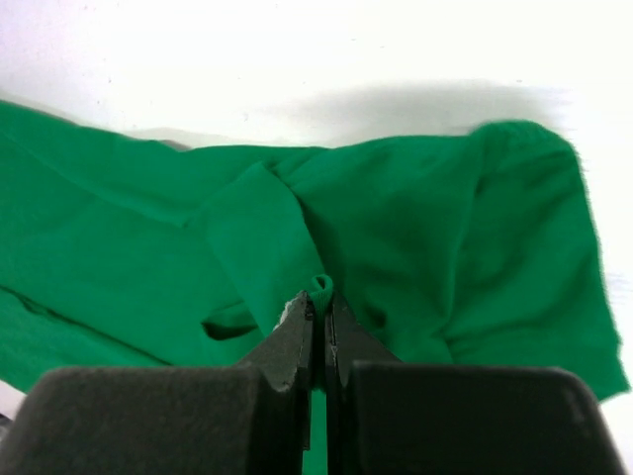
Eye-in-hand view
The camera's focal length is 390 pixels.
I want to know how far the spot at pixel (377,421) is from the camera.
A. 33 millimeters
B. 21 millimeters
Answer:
A. 33 millimeters
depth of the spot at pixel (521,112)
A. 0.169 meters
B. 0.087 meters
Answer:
A. 0.169 meters
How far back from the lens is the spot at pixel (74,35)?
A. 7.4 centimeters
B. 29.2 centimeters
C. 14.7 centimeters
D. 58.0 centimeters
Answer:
B. 29.2 centimeters
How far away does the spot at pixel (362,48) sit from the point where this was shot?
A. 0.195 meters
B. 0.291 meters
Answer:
A. 0.195 meters
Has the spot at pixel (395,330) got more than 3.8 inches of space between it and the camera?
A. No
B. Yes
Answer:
B. Yes
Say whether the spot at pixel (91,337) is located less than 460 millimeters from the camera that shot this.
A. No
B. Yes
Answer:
B. Yes
